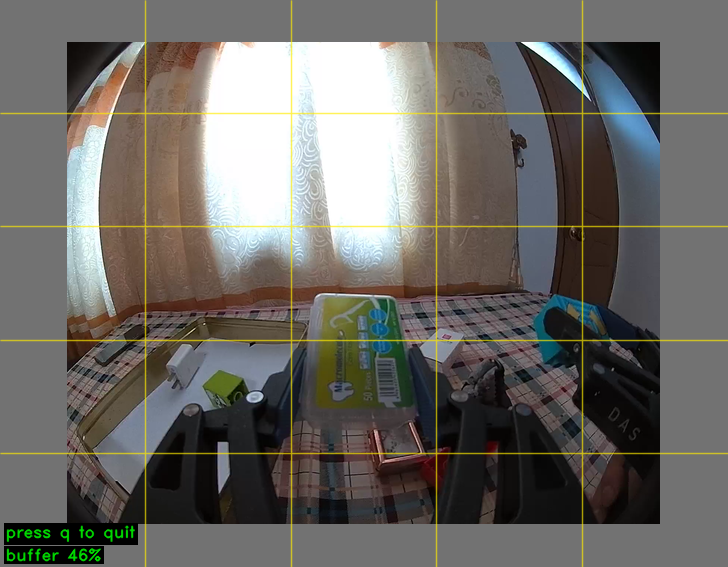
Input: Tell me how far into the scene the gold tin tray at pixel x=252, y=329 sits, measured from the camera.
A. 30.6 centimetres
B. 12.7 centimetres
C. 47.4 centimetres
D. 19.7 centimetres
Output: A. 30.6 centimetres
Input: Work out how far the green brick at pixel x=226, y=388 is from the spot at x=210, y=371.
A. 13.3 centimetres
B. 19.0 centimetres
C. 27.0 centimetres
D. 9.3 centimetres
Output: D. 9.3 centimetres
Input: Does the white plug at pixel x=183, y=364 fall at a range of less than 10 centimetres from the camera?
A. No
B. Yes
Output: A. No
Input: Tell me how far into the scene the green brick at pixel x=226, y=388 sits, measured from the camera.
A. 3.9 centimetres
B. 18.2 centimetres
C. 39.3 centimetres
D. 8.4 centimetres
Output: B. 18.2 centimetres
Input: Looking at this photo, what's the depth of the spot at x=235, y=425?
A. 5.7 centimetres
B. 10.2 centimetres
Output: A. 5.7 centimetres
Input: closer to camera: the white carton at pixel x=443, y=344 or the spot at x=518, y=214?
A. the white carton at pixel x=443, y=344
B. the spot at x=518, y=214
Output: A. the white carton at pixel x=443, y=344
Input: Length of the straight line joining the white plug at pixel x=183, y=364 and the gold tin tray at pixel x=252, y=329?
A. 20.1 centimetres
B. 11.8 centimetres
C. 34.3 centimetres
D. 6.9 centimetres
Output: B. 11.8 centimetres
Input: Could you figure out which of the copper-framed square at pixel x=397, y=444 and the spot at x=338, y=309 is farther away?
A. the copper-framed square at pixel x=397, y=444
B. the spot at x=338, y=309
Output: A. the copper-framed square at pixel x=397, y=444
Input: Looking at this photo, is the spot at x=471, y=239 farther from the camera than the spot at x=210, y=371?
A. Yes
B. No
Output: A. Yes
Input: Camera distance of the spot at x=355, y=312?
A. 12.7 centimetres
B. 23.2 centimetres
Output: A. 12.7 centimetres
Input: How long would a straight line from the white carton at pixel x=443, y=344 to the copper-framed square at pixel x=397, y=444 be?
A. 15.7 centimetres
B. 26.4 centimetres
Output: A. 15.7 centimetres
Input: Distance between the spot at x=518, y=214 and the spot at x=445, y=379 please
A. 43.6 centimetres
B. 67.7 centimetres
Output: B. 67.7 centimetres
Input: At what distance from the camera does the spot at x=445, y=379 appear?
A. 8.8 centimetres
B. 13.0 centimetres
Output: A. 8.8 centimetres
